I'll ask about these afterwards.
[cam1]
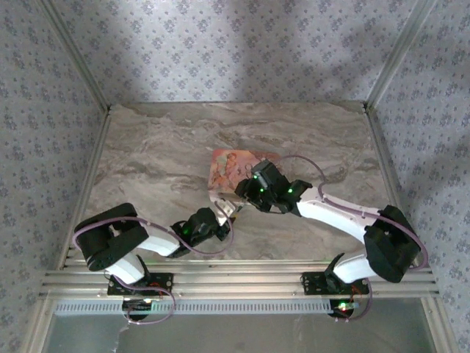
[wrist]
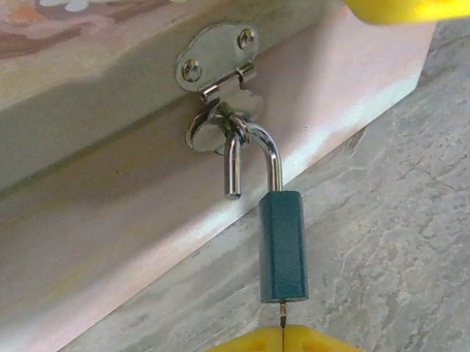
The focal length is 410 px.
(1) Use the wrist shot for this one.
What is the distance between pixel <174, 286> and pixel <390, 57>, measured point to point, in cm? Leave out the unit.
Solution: 11.7
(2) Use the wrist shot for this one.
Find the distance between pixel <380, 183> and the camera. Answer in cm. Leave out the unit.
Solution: 15.9
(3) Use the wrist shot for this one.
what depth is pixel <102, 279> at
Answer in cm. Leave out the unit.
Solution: 12.0
